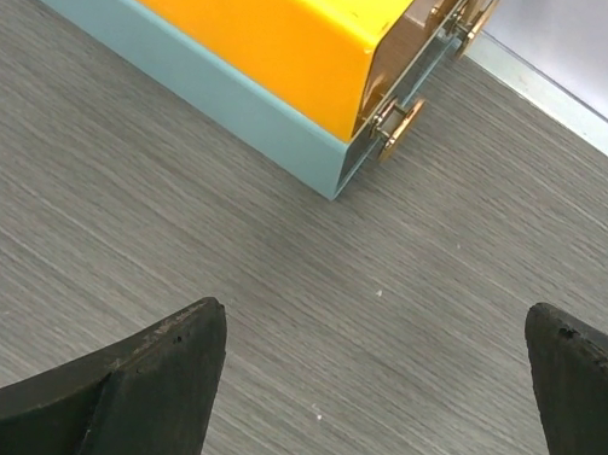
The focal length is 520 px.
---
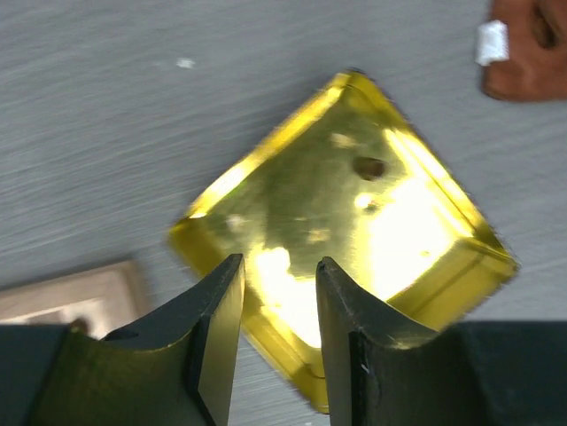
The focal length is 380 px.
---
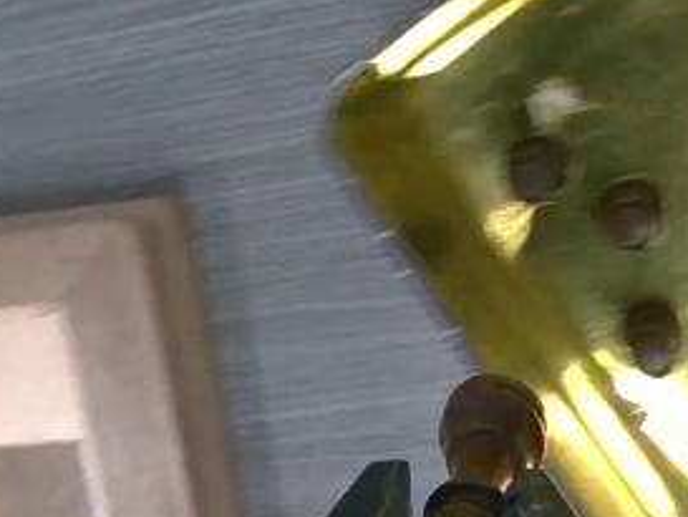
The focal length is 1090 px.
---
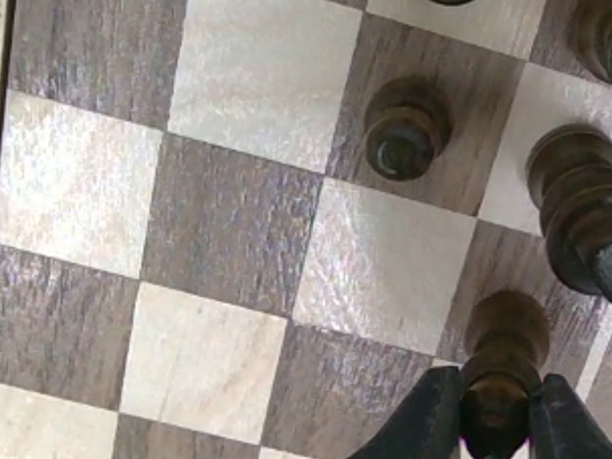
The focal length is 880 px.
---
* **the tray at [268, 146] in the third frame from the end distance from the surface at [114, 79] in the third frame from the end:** 0.133 m
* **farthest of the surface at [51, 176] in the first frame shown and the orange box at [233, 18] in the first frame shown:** the surface at [51, 176] in the first frame shown
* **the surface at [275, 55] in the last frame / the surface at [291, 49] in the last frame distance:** 0.003 m
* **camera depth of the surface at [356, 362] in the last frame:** 0.179 m
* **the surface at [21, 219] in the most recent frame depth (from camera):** 0.182 m
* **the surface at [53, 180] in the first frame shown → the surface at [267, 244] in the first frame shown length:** 0.115 m
